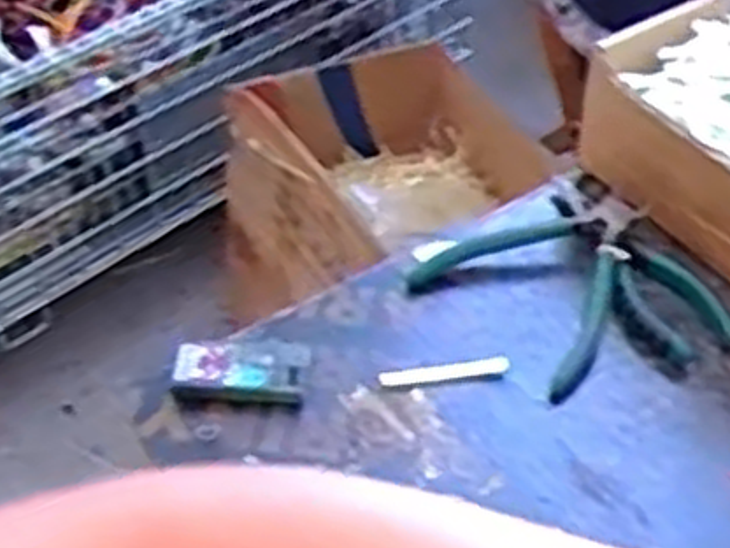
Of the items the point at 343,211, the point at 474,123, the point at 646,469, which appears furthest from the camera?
the point at 474,123

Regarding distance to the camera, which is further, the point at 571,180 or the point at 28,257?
the point at 28,257

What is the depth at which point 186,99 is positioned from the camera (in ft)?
4.657

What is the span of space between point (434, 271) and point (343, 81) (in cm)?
66.7

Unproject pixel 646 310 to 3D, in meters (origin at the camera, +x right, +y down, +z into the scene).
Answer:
(0.159, 0.021, 0.721)

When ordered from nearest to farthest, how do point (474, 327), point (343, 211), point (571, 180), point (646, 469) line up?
point (646, 469), point (474, 327), point (571, 180), point (343, 211)

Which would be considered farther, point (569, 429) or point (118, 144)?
point (118, 144)

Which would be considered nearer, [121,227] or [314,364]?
[314,364]

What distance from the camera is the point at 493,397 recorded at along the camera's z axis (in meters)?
0.680

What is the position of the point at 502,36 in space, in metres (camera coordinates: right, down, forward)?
(0.188, -0.326, 1.753)

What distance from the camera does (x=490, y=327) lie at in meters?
0.723

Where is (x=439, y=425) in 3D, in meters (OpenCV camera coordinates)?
(0.039, 0.079, 0.676)

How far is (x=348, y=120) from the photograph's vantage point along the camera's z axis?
4.657 ft

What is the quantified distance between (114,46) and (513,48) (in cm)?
62.9

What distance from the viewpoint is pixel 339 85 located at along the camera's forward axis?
1374 mm

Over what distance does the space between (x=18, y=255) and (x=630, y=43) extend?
0.792 meters

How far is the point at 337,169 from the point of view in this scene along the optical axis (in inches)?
56.57

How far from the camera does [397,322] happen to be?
72.5 centimetres

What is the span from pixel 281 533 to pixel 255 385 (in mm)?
337

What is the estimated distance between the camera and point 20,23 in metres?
1.430

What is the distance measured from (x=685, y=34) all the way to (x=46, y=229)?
789 mm

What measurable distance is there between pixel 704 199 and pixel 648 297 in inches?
2.65

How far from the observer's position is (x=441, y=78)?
141.7cm
